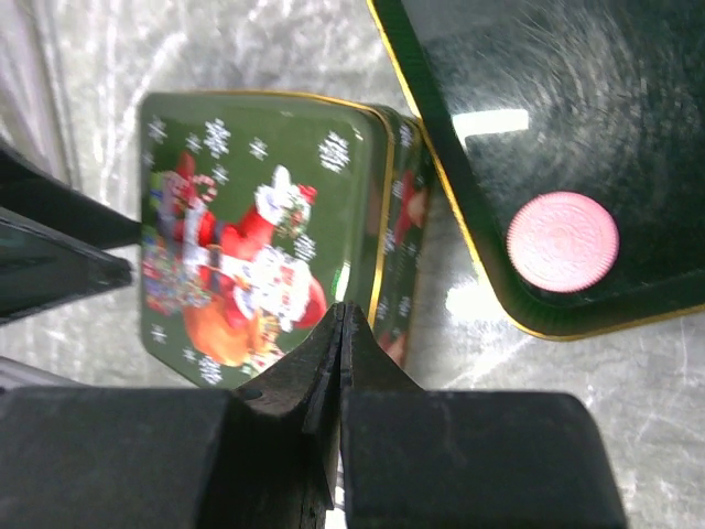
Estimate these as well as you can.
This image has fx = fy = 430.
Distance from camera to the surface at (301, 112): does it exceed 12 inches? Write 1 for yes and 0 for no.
0
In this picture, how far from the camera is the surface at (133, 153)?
35.9 centimetres.
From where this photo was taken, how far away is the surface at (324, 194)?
18.4 centimetres.
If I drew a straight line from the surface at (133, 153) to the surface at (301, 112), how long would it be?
24.1 centimetres.
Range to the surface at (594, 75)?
18.4 centimetres.
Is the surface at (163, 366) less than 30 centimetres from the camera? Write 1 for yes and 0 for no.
0
